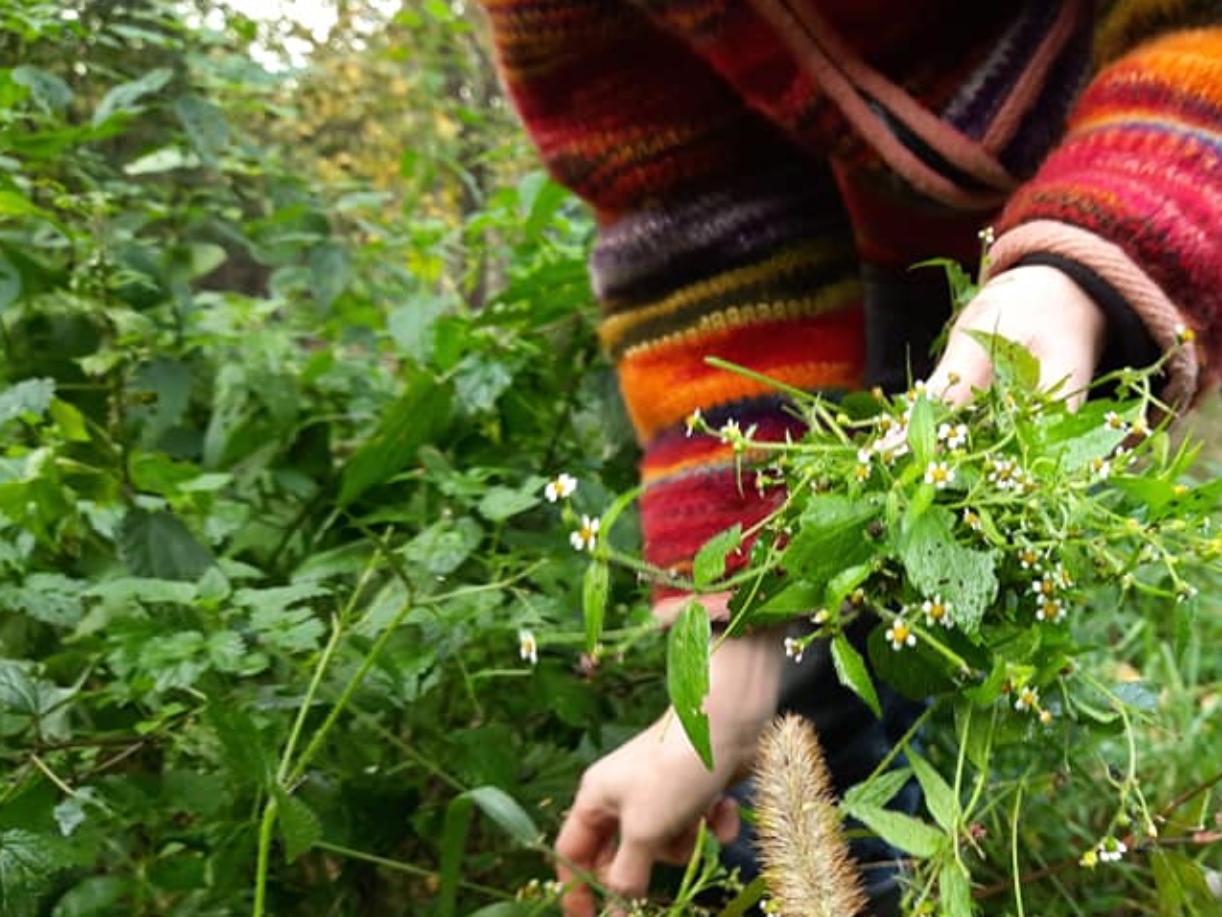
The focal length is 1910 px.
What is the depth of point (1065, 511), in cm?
69.4
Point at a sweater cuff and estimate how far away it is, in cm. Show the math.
Location: (1111, 296)
Opposite edges: (1021, 223), (1201, 392)
Size in the image = √((1201 - 1021)² + (392 - 223)²) = 247 px
Physical size ≈ 10.9 cm
Distance from the camera = focal length × physical size / size in the image = 1910 × 10.9 / 247 = 84.3 cm
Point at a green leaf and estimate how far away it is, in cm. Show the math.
Location: (691, 676)
Opposite edges: (687, 603), (706, 768)
Size in the image = √((706 - 687)² + (768 - 603)²) = 166 px
Physical size ≈ 6.1 cm
Distance from the camera = focal length × physical size / size in the image = 1910 × 6.1 / 166 = 70.2 cm
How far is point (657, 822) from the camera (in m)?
0.940
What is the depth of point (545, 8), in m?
1.043
